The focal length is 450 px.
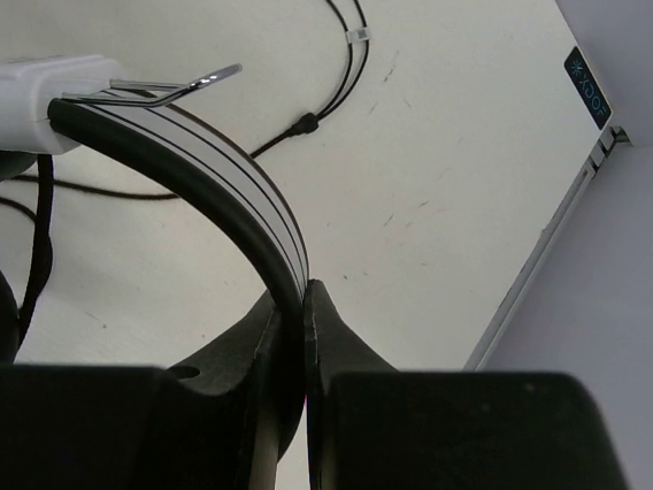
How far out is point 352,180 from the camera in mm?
404

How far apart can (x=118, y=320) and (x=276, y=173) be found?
0.540 feet

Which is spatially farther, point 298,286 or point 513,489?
point 298,286

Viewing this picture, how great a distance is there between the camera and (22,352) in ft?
0.971

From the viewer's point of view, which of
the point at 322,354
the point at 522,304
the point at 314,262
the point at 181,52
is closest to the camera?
the point at 322,354

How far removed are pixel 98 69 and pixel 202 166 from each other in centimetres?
3.8

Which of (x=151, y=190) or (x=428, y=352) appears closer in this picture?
(x=151, y=190)

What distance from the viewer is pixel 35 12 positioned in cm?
27.8

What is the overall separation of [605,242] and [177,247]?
499 millimetres

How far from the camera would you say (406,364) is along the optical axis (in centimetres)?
46.0

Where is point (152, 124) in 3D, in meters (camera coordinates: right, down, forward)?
(-0.037, -0.026, 0.095)

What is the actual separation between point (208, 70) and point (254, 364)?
0.306 m

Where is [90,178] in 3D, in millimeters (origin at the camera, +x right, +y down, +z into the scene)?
(-163, -45, 304)

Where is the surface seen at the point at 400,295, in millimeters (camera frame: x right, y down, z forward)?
(73, 49, 446)

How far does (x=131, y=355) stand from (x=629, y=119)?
0.641m

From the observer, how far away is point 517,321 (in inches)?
22.11

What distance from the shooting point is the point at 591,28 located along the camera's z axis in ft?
1.680

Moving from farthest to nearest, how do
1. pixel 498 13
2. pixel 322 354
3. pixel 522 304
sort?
pixel 522 304
pixel 498 13
pixel 322 354

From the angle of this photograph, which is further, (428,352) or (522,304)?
(522,304)

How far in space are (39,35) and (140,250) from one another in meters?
0.154

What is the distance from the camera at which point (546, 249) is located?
572mm

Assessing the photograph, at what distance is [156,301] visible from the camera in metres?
0.335

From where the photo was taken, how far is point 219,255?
35.4cm
